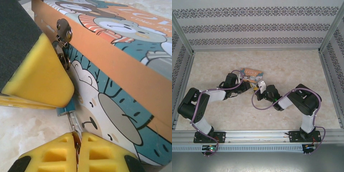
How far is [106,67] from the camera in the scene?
0.072m

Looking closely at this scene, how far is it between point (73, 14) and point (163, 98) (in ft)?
0.239

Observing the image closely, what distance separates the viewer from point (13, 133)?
152 millimetres

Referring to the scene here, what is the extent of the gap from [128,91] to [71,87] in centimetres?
3.6

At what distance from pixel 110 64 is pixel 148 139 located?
0.124 ft

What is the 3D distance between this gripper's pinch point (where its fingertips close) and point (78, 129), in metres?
0.014

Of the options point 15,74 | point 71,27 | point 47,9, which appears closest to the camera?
point 15,74

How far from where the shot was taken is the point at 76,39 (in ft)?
0.285

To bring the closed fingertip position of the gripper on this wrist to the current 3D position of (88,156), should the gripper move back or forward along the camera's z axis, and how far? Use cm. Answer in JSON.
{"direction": "back", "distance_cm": 2.7}

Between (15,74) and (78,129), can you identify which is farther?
(78,129)

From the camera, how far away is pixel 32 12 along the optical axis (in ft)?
1.401

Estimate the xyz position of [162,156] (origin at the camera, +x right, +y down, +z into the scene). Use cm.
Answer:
(3.3, 3.0, 6.3)

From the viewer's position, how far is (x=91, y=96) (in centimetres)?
8.6

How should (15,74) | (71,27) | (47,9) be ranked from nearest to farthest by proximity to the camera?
(15,74)
(71,27)
(47,9)

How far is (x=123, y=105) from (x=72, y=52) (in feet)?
0.157

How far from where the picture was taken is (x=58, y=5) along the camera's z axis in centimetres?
10.9

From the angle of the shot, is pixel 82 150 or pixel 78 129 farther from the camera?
pixel 78 129

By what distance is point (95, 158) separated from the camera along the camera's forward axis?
7.2cm

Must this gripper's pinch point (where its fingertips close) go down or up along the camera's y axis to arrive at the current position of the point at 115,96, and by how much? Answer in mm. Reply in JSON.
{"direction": "up", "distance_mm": 31}

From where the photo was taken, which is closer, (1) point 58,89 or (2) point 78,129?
(1) point 58,89

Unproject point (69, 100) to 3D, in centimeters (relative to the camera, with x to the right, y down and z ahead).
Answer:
(-1.0, 0.9, 8.9)

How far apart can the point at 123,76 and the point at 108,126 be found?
0.107 ft

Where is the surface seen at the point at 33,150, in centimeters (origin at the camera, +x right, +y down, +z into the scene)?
(-2.6, 3.2, 6.7)

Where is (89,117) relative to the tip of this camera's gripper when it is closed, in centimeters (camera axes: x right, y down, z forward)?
(0.9, -1.5, 0.1)

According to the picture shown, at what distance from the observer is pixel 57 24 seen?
101 millimetres

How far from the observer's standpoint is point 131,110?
0.218 feet
